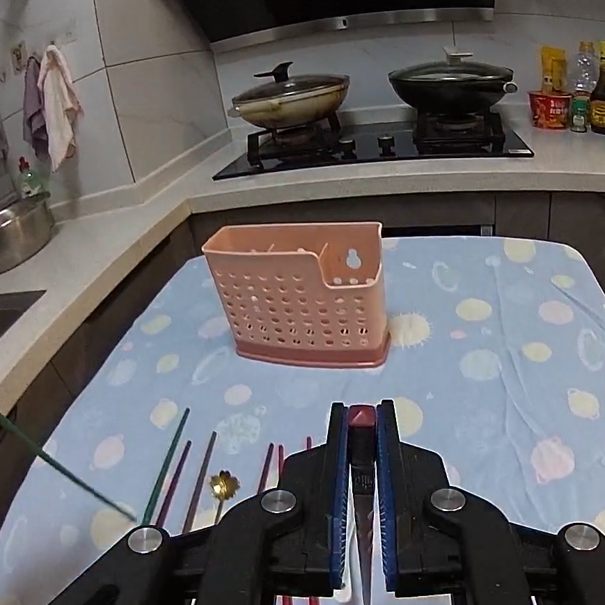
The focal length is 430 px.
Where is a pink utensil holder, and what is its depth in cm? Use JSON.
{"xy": [303, 296], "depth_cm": 43.2}
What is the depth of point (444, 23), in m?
1.097
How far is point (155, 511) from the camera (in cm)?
33.5
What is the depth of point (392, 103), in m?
1.273
